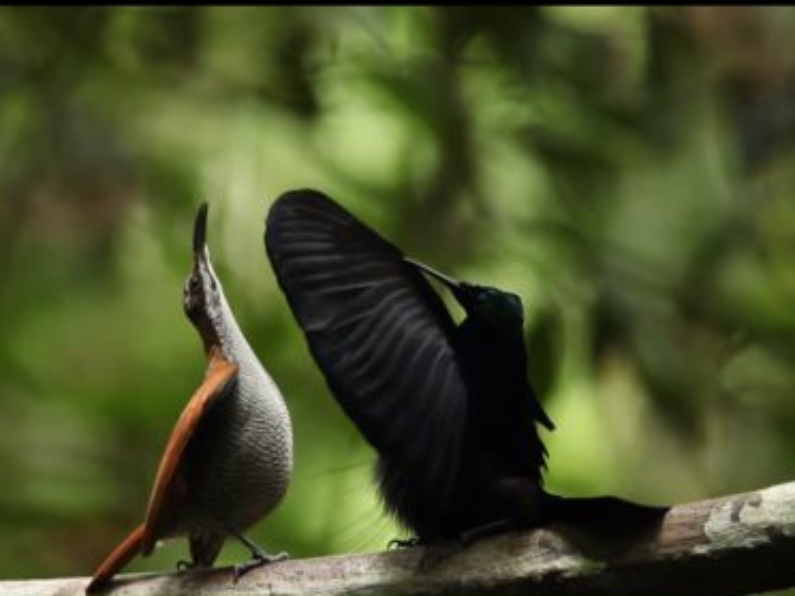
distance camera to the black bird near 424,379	1.119 metres
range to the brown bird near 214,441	1.141 metres
